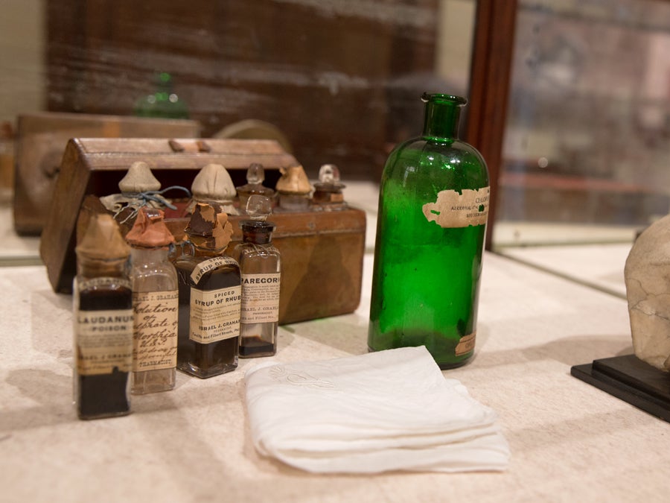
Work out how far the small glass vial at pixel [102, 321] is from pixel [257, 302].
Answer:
roughly 0.145 m
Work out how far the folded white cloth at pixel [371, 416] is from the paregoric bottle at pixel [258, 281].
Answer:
roughly 0.158 m
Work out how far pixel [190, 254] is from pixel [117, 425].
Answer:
roughly 0.137 m
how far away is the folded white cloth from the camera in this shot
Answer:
roughly 0.725 m
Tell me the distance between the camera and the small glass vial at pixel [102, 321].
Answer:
roughly 0.710 m
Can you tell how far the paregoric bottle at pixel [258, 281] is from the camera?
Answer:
roughly 0.828 m
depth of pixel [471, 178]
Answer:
roughly 0.841 m
